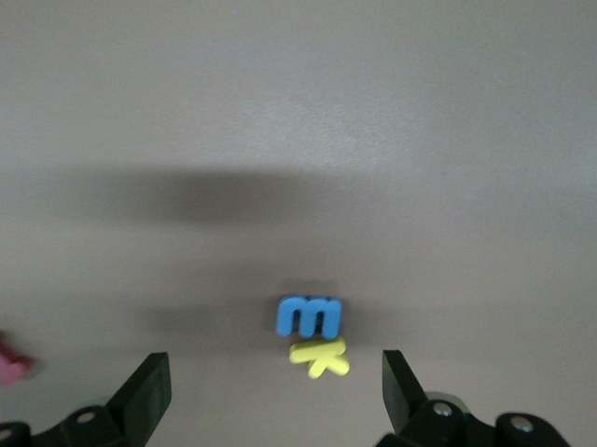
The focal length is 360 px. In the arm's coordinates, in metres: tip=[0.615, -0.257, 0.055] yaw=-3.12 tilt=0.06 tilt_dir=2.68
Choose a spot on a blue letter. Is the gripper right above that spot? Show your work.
Blue letter: at (308, 318)
Going straight down, the gripper lands at: (277, 315)
Error right in the image ≈ 0.018 m
Error up in the image ≈ -0.002 m
Image right, in the arm's axes = (cos(yaw), sin(yaw)) = (cos(-3.12), sin(-3.12)) = (-1.000, -0.022)
Image up, in the arm's axes = (-sin(yaw), cos(yaw)) = (0.022, -1.000)
Move = error right · image right + error up · image up = 0.018 · (-1.000, -0.022) + (-0.002) · (0.022, -1.000) = (-0.018, 0.002) m
New position = tip + move = (0.615, -0.257) + (-0.018, 0.002) = (0.597, -0.255) m
Length of the move = √((-0.018)² + 0.002²) = 0.018 m
Lined up (within 0.02 m)? 0.018 < 0.02, so yes
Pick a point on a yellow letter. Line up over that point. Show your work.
Yellow letter: at (319, 356)
Going straight down, the gripper lands at: (277, 315)
Error right in the image ≈ 0.024 m
Error up in the image ≈ -0.027 m
Image right, in the arm's axes = (cos(yaw), sin(yaw)) = (cos(-3.12), sin(-3.12)) = (-1.000, -0.022)
Image up, in the arm's axes = (-sin(yaw), cos(yaw)) = (0.022, -1.000)
Move = error right · image right + error up · image up = 0.024 · (-1.000, -0.022) + (-0.027) · (0.022, -1.000) = (-0.025, 0.026) m
New position = tip + move = (0.615, -0.257) + (-0.025, 0.026) = (0.590, -0.231) m
Length of the move = √((-0.025)² + 0.026²) = 0.036 m
Lined up before moving (within 0.02 m)? 0.036 ≥ 0.02, so no
